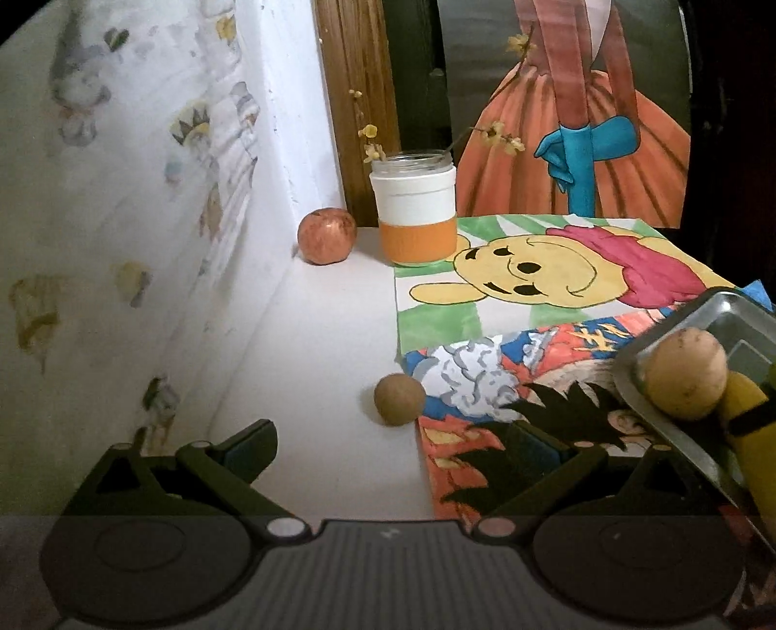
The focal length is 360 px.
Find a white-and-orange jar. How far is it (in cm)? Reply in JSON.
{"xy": [413, 186], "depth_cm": 30.4}
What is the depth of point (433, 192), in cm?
30.9
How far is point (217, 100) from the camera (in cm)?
16.1
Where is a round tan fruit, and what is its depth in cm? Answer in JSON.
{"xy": [685, 372], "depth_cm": 13.5}
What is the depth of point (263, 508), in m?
0.066
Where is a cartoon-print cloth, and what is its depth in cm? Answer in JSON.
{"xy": [518, 272], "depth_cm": 32.5}
